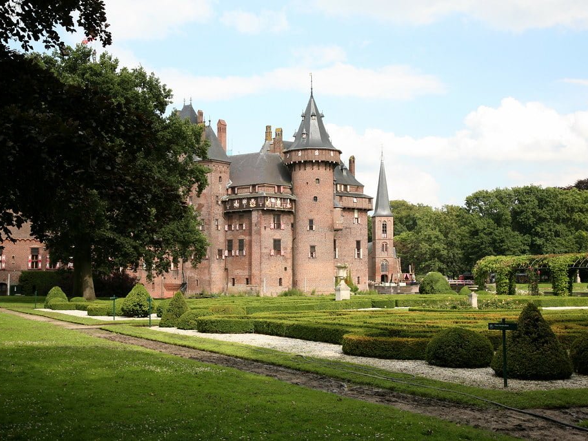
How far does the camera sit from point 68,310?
32.6 meters

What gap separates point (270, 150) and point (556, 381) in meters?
55.6

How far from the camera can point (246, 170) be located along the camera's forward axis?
61.3m

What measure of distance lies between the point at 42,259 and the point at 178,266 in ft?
38.3

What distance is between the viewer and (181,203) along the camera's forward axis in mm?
11104

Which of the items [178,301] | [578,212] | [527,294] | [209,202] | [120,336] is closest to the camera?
[120,336]

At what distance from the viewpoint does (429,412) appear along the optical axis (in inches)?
391

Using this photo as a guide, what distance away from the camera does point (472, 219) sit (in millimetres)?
75113

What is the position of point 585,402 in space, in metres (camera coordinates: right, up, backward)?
(4.59, -2.87, -10.45)

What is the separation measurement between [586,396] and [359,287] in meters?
53.6

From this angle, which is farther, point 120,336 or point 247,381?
point 120,336

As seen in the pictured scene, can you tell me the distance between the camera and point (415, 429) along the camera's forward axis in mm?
8447

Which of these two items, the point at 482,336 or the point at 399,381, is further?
the point at 482,336

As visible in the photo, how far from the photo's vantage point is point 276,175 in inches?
2384

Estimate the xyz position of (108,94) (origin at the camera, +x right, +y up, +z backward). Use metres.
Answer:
(-3.09, 2.09, -10.88)

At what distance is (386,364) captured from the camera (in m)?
15.0

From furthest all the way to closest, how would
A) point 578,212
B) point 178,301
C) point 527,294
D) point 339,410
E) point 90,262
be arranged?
point 578,212, point 527,294, point 90,262, point 178,301, point 339,410

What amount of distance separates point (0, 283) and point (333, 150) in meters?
30.2

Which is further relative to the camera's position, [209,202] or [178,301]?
[209,202]

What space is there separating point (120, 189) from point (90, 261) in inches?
1202

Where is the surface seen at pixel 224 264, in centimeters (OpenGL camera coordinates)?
(-621, -394, -5901)

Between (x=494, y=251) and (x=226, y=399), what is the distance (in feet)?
222

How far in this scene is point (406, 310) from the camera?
30.7m
